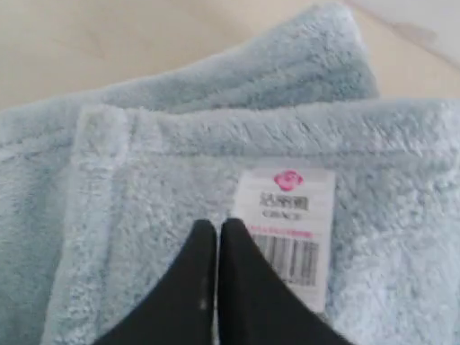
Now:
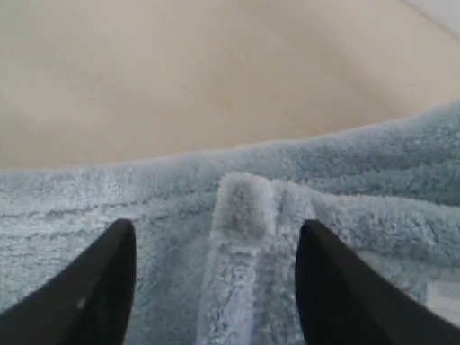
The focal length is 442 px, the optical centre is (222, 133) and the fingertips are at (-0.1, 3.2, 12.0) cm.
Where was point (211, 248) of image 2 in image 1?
[72, 168]
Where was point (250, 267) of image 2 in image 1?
[105, 179]
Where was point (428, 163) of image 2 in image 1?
[250, 79]
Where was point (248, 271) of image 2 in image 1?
[104, 183]
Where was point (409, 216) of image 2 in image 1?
[229, 121]
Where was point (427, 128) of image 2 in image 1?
[249, 52]
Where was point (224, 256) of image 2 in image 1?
[82, 173]
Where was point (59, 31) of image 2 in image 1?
out of view
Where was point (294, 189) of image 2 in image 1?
[144, 114]
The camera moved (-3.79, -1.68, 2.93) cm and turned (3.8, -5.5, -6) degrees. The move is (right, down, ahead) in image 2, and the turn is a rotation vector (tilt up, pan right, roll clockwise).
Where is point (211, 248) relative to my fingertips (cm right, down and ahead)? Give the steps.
Same point in image 1: (72, 168)
Lens distortion: small
Without the rotation = (72, 168) rotated by (-3.8, 5.5, 6) degrees = (113, 183)
Shift in x = 113 - 211 = -98 px
Pixels from centre = 113 - 222 = -109 px
Depth = (focal length * move right - pixels from centre * move ahead) / shift = (442 * (-3.79) - (-109) * 2.93) / (-98) = (-1675.18 - (-319.37)) / (-98) = -1355.81 / (-98) = 13.8 cm
Right of the camera = (x - centre x) * depth / focal length = (211 - 222) * 13.8 / 442 = -0.3 cm
Down from the camera = (y - centre y) * depth / focal length = (248 - 133) * 13.8 / 442 = 3.6 cm
Offset = (right, down, depth) - fingertips = (-0.3, 3.6, 13.8) - (-0.1, 3.2, 12.0) = (-0.2, 0.4, 1.8) cm
If I closed now, would that point be between the fingertips? no
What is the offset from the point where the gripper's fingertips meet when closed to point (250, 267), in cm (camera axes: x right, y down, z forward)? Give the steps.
Same point in image 1: (105, 179)
Lens distortion: small
Without the rotation = (105, 179) rotated by (-3.8, 5.5, 6) degrees = (143, 197)
Shift in x = 143 - 250 = -107 px
Pixels from centre = 143 - 222 = -79 px
Depth = (focal length * move right - pixels from centre * move ahead) / shift = (442 * (-3.79) - (-79) * 2.93) / (-107) = (-1675.18 - (-231.47)) / (-107) = -1443.71 / (-107) = 13.5 cm
Right of the camera = (x - centre x) * depth / focal length = (250 - 222) * 13.5 / 442 = 0.9 cm
Down from the camera = (y - centre y) * depth / focal length = (267 - 133) * 13.5 / 442 = 4.1 cm
Offset = (right, down, depth) - fingertips = (0.9, 4.1, 13.5) - (-0.1, 3.2, 12.0) = (1.0, 0.9, 1.5) cm
If I closed now, would that point be between the fingertips? maybe
